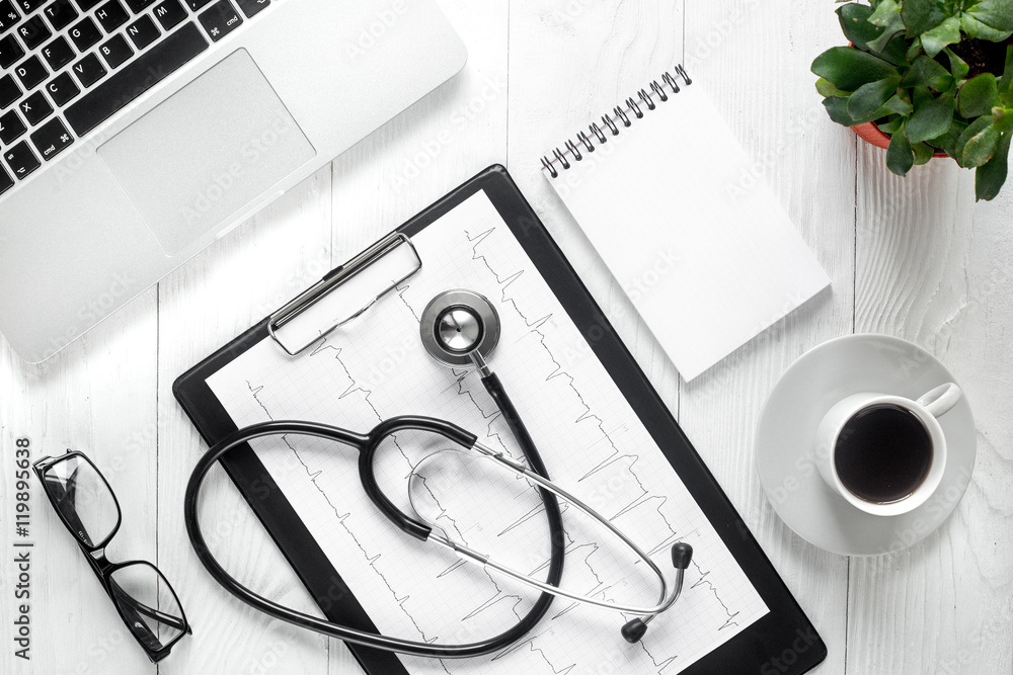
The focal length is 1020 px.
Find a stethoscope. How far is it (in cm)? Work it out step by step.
Position in the image: (452, 346)
Endpoints: (229, 435), (687, 565)
Span in pixels = sqrt((687 - 229)^2 + (565 - 435)^2) = 476 px
Real span ≈ 27.9 cm
Depth = focal length * real span / span in pixels = 1020 * 27.9 / 476 = 59.8 cm
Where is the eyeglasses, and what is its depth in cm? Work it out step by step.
Position in the image: (95, 535)
Endpoints: (55, 458), (170, 647)
Span in pixels = sqrt((170 - 55)^2 + (647 - 458)^2) = 221 px
Real span ≈ 13.3 cm
Depth = focal length * real span / span in pixels = 1020 * 13.3 / 221 = 61.4 cm
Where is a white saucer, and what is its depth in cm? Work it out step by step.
Position in the image: (800, 442)
Endpoints: (837, 552), (871, 335)
Span in pixels = sqrt((871 - 837)^2 + (552 - 335)^2) = 220 px
Real span ≈ 12.9 cm
Depth = focal length * real span / span in pixels = 1020 * 12.9 / 220 = 59.8 cm
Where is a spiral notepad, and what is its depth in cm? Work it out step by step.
Position in the image: (684, 221)
Endpoints: (611, 111), (757, 333)
Span in pixels = sqrt((757 - 611)^2 + (333 - 111)^2) = 266 px
Real span ≈ 15.9 cm
Depth = focal length * real span / span in pixels = 1020 * 15.9 / 266 = 61.0 cm
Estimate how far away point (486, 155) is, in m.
0.62
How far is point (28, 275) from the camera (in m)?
0.58
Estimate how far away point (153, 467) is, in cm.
62.4
